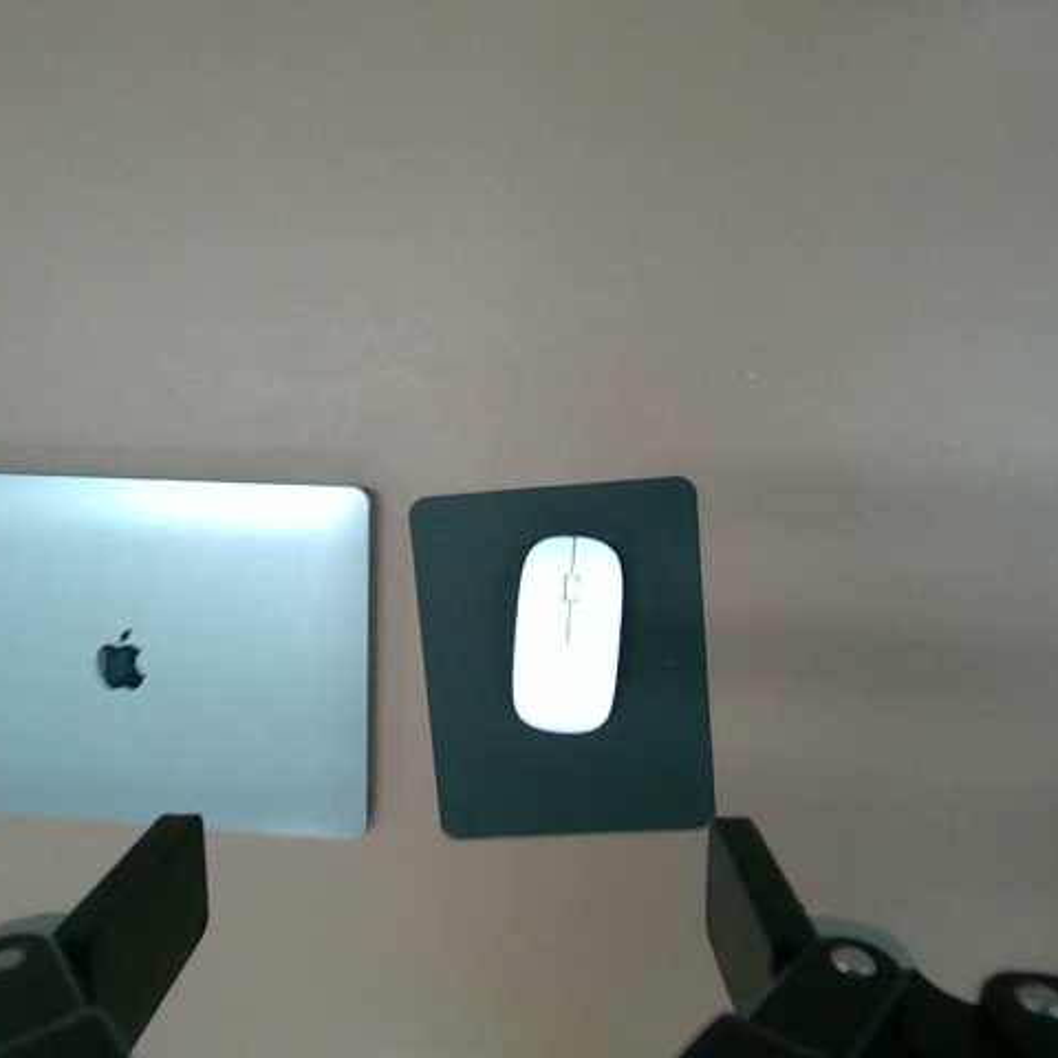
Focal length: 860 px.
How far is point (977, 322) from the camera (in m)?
0.460
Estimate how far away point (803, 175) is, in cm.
45.8
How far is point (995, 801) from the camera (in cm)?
49.1
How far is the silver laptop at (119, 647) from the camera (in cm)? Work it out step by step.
Actual size ≈ 20.8 cm
Edges: (113, 817), (126, 480)
Apparent size = √((126 − 113)² + (817 − 480)²) = 337 px
Distance = focal length × actual size / apparent size = 860 × 20.8 / 337 = 53.1 cm
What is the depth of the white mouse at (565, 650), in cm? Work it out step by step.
Actual size ≈ 11.3 cm
Edges: (560, 733), (573, 537)
Apparent size = √((573 − 560)² + (733 − 537)²) = 196 px
Distance = focal length × actual size / apparent size = 860 × 11.3 / 196 = 49.6 cm
